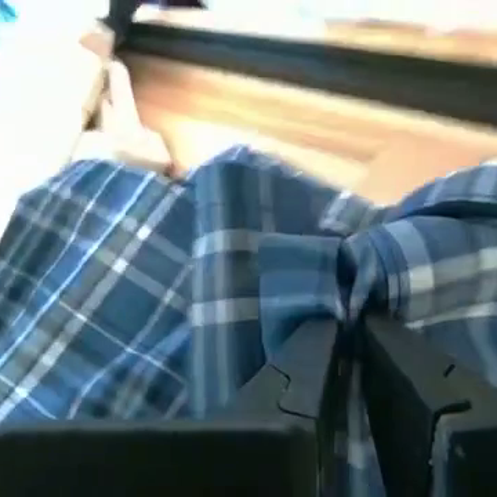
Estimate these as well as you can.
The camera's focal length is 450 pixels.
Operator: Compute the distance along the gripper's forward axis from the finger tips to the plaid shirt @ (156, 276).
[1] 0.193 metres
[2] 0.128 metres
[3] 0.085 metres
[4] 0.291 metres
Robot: 3
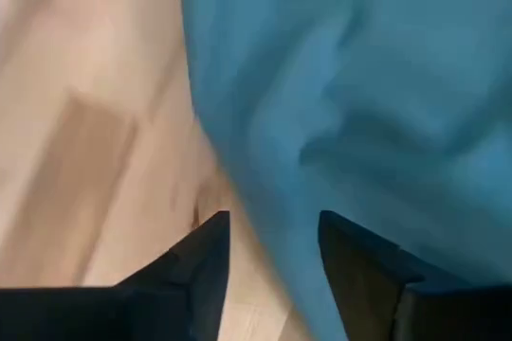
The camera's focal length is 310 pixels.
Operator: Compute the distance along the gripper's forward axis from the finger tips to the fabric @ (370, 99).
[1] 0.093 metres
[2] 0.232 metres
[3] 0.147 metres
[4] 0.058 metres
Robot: 4
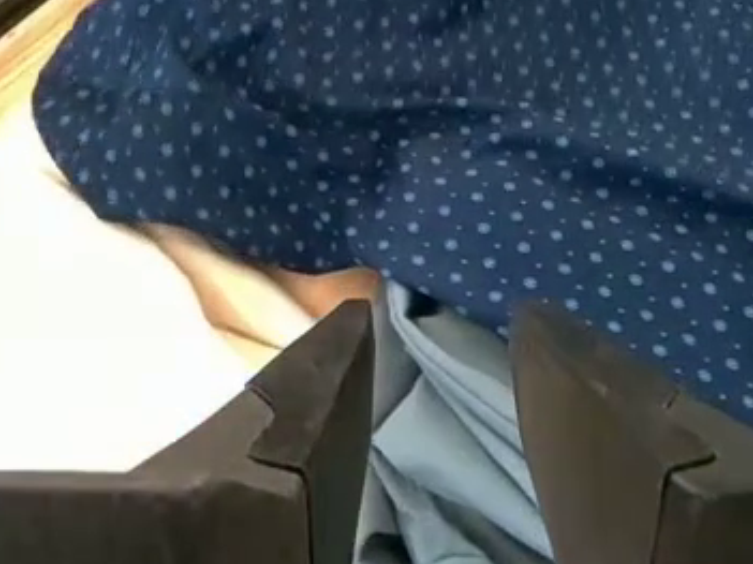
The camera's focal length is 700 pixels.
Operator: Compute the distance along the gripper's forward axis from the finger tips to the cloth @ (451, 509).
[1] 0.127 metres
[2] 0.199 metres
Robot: 1
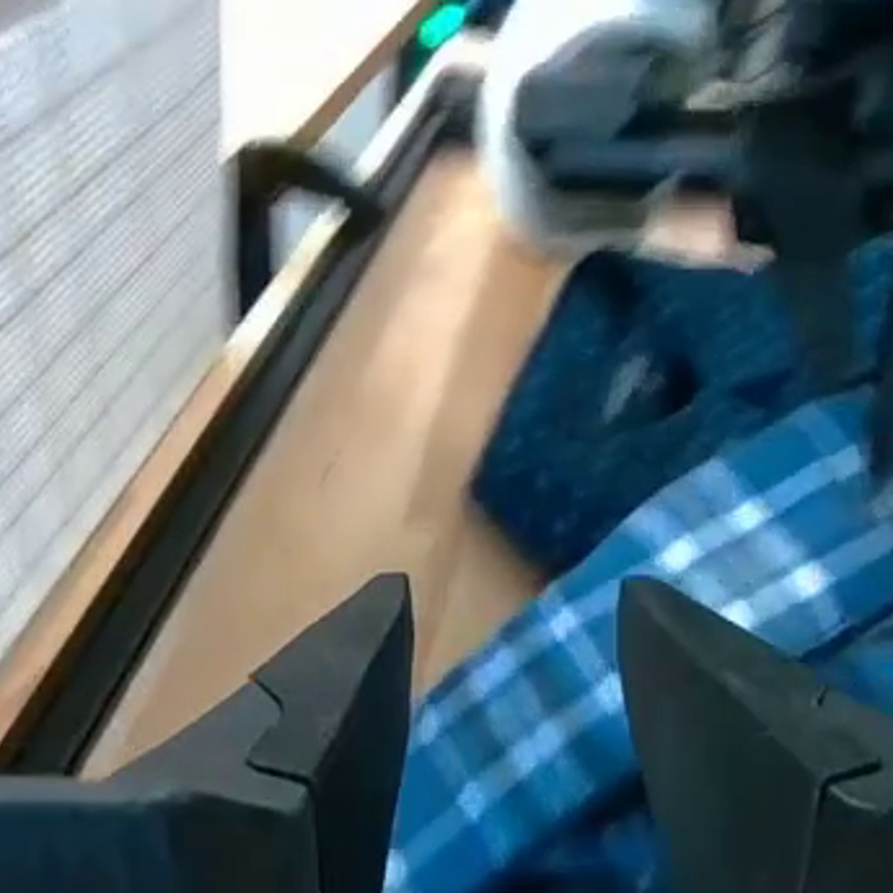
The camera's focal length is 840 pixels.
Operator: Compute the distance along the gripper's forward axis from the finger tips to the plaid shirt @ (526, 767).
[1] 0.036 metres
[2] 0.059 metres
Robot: 2
